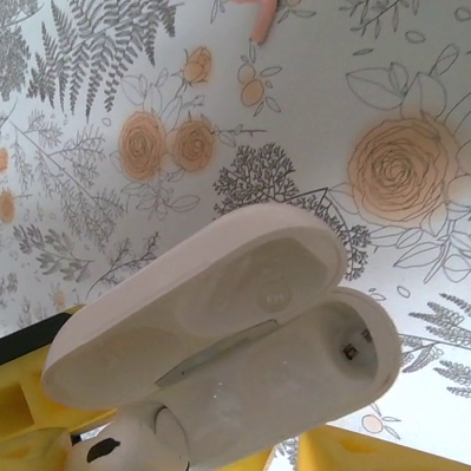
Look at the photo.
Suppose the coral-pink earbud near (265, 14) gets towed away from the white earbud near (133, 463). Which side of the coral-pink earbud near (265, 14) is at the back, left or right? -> Left
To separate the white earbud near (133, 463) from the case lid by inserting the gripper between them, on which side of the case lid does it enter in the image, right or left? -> Left
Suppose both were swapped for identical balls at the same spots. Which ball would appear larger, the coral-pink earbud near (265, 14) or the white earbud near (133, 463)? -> The white earbud
